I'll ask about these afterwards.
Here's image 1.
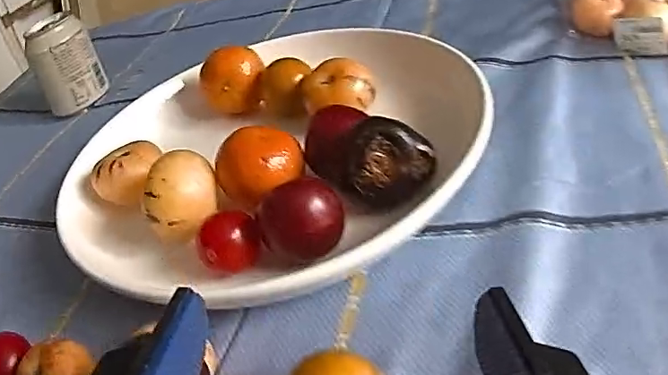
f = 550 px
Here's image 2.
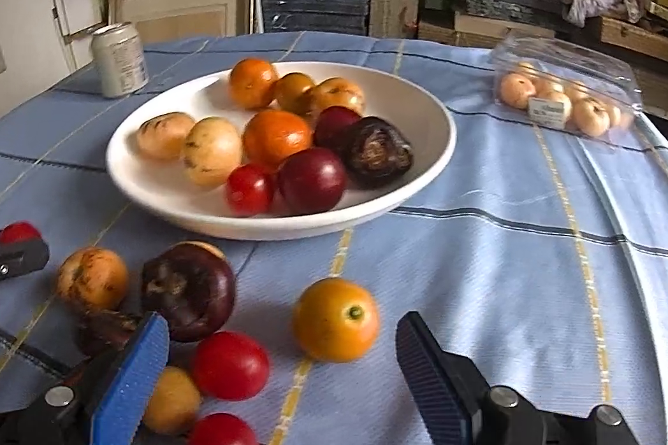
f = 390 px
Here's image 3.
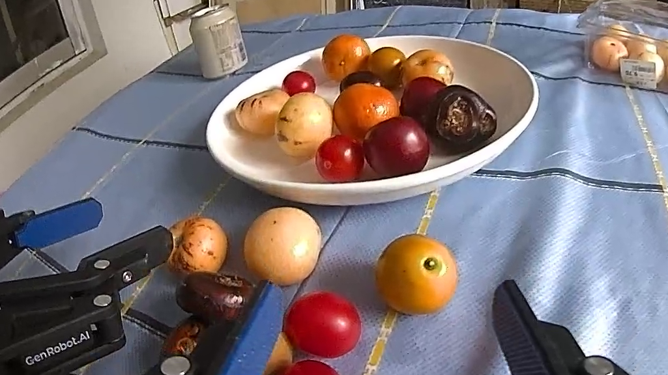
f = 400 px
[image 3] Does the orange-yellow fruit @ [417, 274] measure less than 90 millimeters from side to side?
yes

